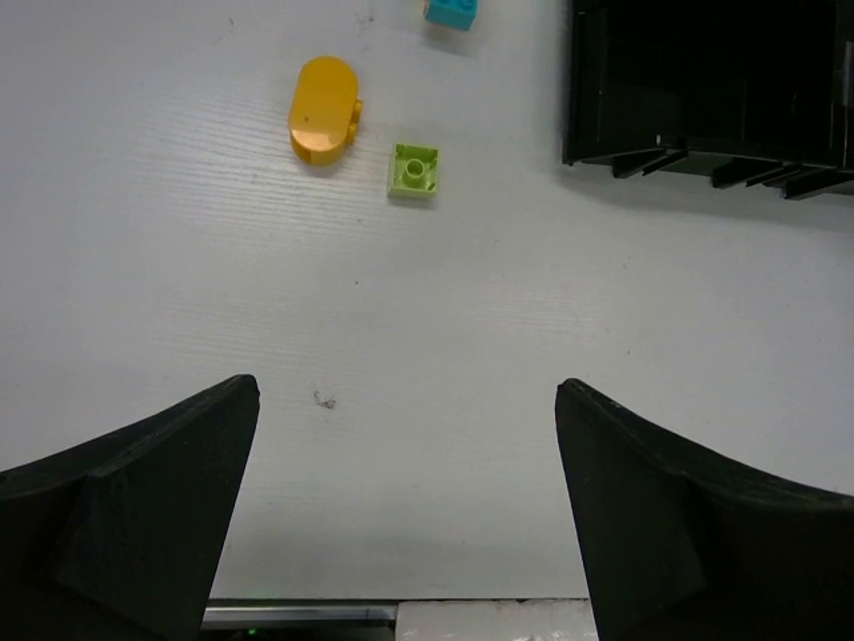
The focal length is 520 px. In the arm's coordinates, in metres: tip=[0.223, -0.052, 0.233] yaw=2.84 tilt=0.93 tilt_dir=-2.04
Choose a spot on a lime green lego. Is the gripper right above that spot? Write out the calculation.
Lime green lego: pixel (414, 167)
Spot straight below the gripper: (347, 360)
Gap right in the picture ≈ 0.043 m
Gap up in the picture ≈ 0.134 m
Picture right, in the arm's axes = (cos(yaw), sin(yaw)) = (cos(2.84), sin(2.84)) = (-0.955, 0.297)
Picture up, in the arm's axes = (-sin(yaw), cos(yaw)) = (-0.297, -0.955)
Move = gap right · picture right + gap up · picture up = 0.043 · (-0.955, 0.297) + 0.134 · (-0.297, -0.955) = (-0.081, -0.115) m
New position = tip + move = (0.223, -0.052) + (-0.081, -0.115) = (0.142, -0.167) m
Length of the move = √((-0.081)² + (-0.115)²) = 0.141 m
Lined up (within 0.02 m)? 0.141 ≥ 0.02, so no
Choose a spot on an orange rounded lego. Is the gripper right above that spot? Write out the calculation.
Orange rounded lego: pixel (327, 106)
Spot straight below the gripper: (347, 360)
Gap right in the picture ≈ -0.017 m
Gap up in the picture ≈ 0.163 m
Picture right, in the arm's axes = (cos(yaw), sin(yaw)) = (cos(2.84), sin(2.84)) = (-0.955, 0.297)
Picture up, in the arm's axes = (-sin(yaw), cos(yaw)) = (-0.297, -0.955)
Move = gap right · picture right + gap up · picture up = -0.017 · (-0.955, 0.297) + 0.163 · (-0.297, -0.955) = (-0.032, -0.161) m
New position = tip + move = (0.223, -0.052) + (-0.032, -0.161) = (0.191, -0.213) m
Length of the move = √((-0.032)² + (-0.161)²) = 0.164 m
Lined up (within 0.02 m)? 0.164 ≥ 0.02, so no
